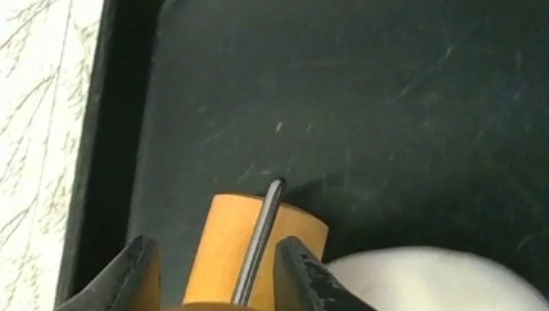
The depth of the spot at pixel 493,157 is 24.3 cm.
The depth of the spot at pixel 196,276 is 21.1 cm.
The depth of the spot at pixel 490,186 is 24.0 cm.
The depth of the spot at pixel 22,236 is 26.8 cm.
